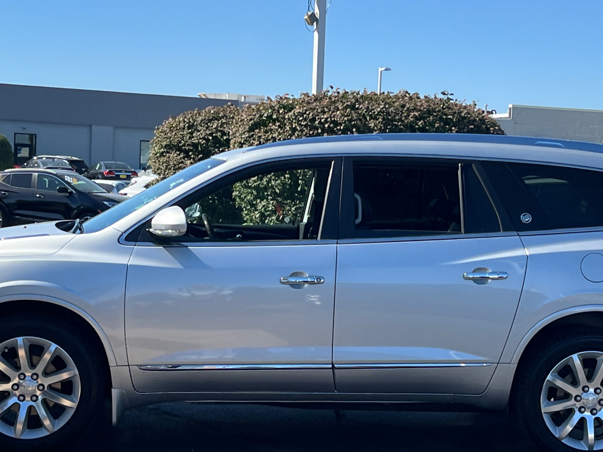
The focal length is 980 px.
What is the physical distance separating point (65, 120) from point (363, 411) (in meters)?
56.7

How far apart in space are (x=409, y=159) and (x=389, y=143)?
0.16 metres

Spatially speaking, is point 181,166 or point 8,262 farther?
point 181,166

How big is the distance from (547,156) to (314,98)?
771 centimetres

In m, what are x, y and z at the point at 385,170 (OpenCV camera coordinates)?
(0.48, -0.32, 5.61)

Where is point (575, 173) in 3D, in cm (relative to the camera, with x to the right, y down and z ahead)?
(158, -30, 564)

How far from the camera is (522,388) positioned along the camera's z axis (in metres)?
5.46

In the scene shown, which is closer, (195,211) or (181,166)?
(195,211)

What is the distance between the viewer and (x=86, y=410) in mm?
5330

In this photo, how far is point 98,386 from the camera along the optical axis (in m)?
5.35

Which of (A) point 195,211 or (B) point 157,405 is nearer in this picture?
(A) point 195,211

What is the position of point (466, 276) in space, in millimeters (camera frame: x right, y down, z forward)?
(908, 280, 5342)

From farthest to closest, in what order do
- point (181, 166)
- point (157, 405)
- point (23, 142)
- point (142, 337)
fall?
point (23, 142)
point (181, 166)
point (157, 405)
point (142, 337)

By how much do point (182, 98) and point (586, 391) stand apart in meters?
60.8

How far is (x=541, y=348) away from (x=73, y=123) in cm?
5835

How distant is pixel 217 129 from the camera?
50.1 ft

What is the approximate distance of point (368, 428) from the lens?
20.6 feet

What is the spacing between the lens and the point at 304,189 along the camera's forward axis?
5.64m

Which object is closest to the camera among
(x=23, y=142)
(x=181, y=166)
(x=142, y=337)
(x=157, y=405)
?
(x=142, y=337)

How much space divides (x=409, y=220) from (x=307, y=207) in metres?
0.59

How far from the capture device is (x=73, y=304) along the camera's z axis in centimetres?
528

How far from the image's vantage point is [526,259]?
17.7 feet

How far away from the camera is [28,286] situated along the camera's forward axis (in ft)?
17.3
